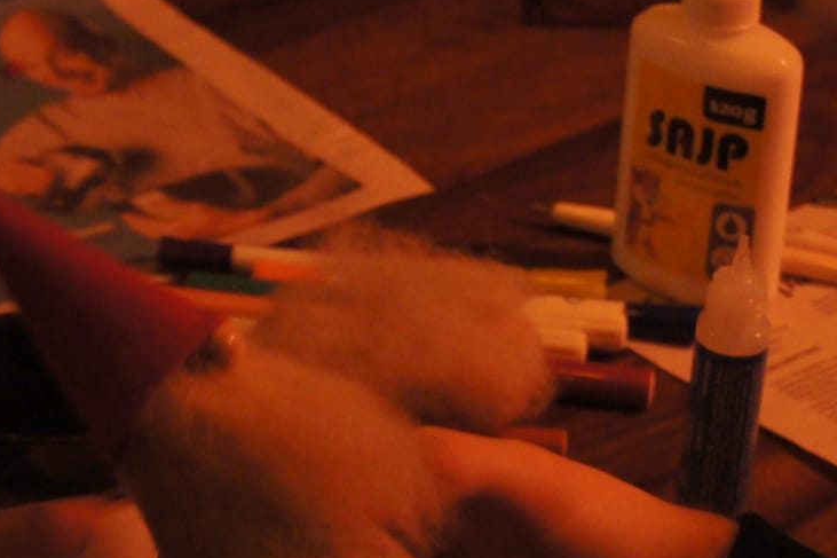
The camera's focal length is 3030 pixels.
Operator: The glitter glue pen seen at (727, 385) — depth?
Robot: 97.6 centimetres.
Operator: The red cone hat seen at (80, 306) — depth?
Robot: 76.7 centimetres.
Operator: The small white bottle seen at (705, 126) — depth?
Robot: 106.1 centimetres.
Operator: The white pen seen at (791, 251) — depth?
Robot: 110.7 centimetres.
